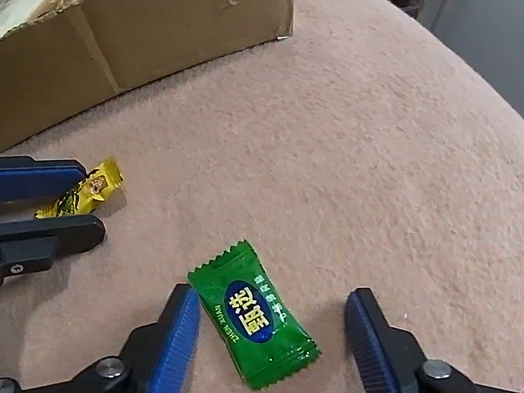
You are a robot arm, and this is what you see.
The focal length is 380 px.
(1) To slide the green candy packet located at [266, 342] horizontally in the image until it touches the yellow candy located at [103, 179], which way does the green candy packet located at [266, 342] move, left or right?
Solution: Left.
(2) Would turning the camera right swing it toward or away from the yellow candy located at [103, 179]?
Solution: Away from.
